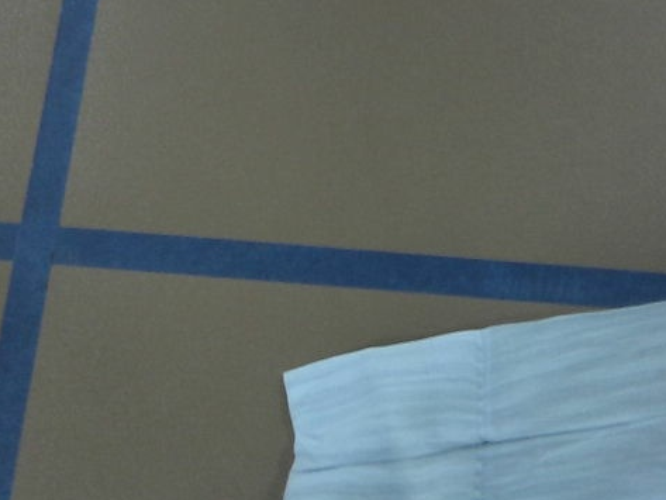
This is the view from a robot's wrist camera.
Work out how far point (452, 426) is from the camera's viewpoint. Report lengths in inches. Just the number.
6.1
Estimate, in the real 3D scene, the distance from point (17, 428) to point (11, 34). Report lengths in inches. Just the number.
4.2
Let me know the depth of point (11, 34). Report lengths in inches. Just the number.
7.1
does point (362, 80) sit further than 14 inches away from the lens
No
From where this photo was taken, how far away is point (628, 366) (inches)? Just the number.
6.1
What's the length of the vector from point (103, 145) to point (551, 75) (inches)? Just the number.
4.8
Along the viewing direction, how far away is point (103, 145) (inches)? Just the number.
6.9
